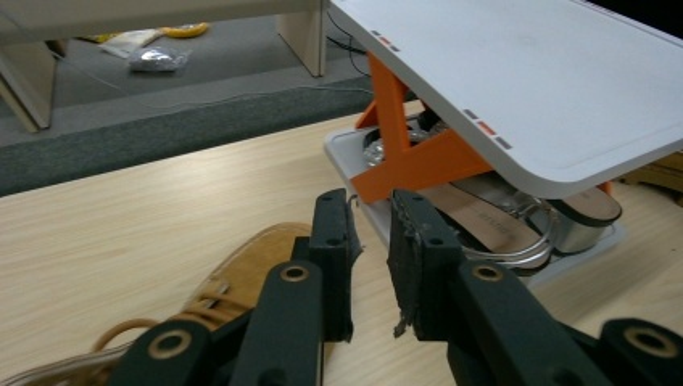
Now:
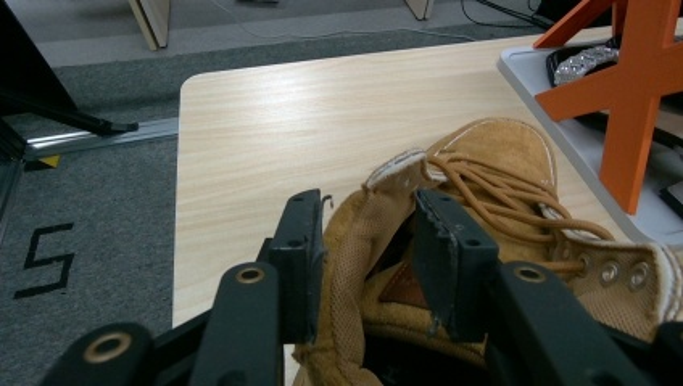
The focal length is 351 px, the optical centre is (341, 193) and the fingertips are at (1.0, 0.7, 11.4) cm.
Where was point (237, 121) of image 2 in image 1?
[39, 250]
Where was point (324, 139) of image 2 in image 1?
[133, 257]
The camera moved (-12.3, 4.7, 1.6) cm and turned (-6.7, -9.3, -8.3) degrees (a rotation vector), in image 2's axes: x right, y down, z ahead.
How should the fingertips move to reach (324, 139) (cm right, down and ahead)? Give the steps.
Match in image 1: (133, 257)
Lens distortion: small
Without the rotation = (133, 257) rotated by (6.7, 9.3, 8.3) degrees = (202, 188)
Parallax in x = 202 − 324 = -122 px
Pixels from centre = 202 − 341 = -139 px
Depth = (focal length × move right − pixels from centre × move ahead) / parallax = (351 × (-12.3) − (-139) × 1.6) / (-122) = (-4317.3 − (-222.4)) / (-122) = -4094.9 / (-122) = 33.6 cm
Right of the camera = (x − centre x) × depth / focal length = (324 − 341) × 33.6 / 351 = -1.6 cm
Down from the camera = (y − centre y) × depth / focal length = (139 − 193) × 33.6 / 351 = -5.2 cm
Offset = (right, down, depth) − fingertips = (-1.6, -5.2, 33.6) − (1.0, 0.7, 11.4) = (-2.6, -5.9, 22.2) cm
If I closed now, would that point be between the fingertips? no
